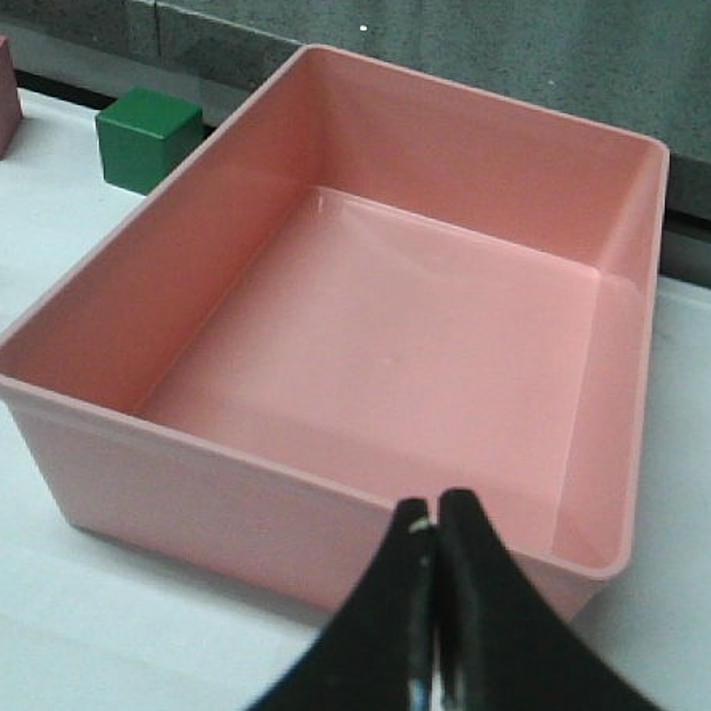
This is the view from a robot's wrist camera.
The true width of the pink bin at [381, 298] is 23.7 cm.
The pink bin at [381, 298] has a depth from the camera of 48.7 cm.
